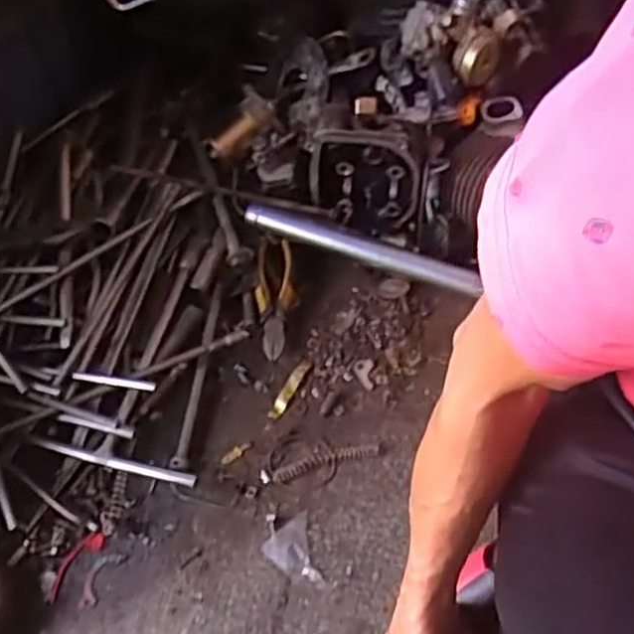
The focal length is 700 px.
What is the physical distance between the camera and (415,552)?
43.8 centimetres

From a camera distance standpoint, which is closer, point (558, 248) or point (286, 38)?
point (558, 248)

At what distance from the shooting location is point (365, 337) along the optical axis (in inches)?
29.50

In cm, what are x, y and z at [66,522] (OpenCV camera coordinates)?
(-23.6, 19.3, 63.0)

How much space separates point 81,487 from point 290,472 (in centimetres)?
20.1

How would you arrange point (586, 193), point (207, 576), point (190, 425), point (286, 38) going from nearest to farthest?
1. point (586, 193)
2. point (207, 576)
3. point (190, 425)
4. point (286, 38)

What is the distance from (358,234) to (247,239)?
0.411 feet

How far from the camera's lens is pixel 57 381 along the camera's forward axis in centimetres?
67.4

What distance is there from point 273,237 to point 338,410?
0.215m

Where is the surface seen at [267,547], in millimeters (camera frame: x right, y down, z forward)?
(-45, 211, 621)

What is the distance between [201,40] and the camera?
849 millimetres

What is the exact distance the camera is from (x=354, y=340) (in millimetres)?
747

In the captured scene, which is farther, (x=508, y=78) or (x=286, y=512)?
(x=508, y=78)

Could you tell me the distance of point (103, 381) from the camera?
670mm

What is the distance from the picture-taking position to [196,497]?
0.651m

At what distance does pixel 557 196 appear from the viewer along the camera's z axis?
0.656ft

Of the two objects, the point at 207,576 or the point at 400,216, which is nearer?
the point at 207,576

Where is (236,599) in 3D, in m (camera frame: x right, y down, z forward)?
(-0.072, 0.251, 0.596)

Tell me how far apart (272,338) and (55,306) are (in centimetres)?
23.3

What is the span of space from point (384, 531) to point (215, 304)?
0.306 meters

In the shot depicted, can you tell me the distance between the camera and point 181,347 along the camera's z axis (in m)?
0.742

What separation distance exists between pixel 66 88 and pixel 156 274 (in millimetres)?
253

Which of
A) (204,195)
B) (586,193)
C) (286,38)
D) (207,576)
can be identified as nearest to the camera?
(586,193)
